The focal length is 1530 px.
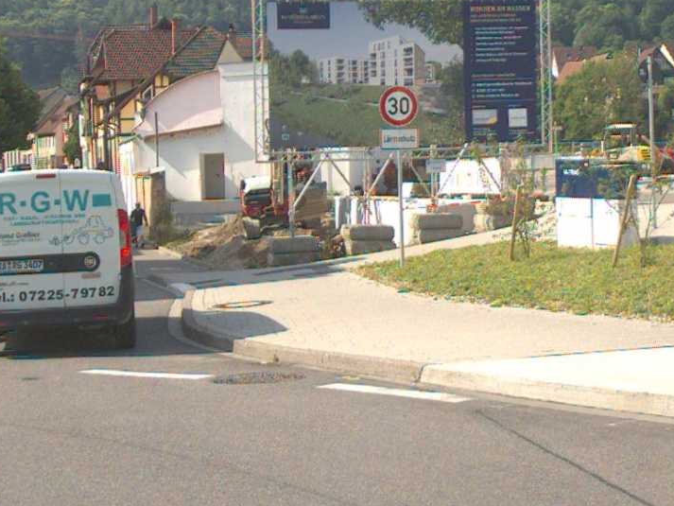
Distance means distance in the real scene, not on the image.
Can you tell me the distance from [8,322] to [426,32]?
1942cm

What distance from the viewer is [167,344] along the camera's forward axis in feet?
52.9

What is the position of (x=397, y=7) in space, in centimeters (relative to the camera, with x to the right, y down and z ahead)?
(133, -513, 3317)

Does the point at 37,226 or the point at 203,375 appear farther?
the point at 37,226

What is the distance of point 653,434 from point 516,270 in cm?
990

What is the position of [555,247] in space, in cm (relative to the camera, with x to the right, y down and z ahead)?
(319, -8, 2220)

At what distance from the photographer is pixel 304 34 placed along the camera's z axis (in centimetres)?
3292

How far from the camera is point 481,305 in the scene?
15.6 metres

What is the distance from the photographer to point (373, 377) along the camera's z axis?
486 inches

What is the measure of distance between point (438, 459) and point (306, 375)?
420cm

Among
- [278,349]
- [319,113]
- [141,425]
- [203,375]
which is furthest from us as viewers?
[319,113]

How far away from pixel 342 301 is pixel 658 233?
7107 mm

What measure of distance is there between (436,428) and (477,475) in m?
1.28

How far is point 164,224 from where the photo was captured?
5786 cm

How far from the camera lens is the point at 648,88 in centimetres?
2502

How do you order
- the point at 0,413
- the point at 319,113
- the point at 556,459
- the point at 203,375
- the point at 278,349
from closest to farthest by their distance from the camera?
the point at 556,459 < the point at 0,413 < the point at 203,375 < the point at 278,349 < the point at 319,113

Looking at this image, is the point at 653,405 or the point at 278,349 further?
the point at 278,349

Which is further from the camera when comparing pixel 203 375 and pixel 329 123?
pixel 329 123

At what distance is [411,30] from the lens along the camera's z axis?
33.3 meters

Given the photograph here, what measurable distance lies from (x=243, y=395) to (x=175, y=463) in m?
2.92

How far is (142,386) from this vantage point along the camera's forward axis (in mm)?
12267

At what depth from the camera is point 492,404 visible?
417 inches

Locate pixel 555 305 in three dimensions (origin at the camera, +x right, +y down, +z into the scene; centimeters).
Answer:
(217, 49, 1510)
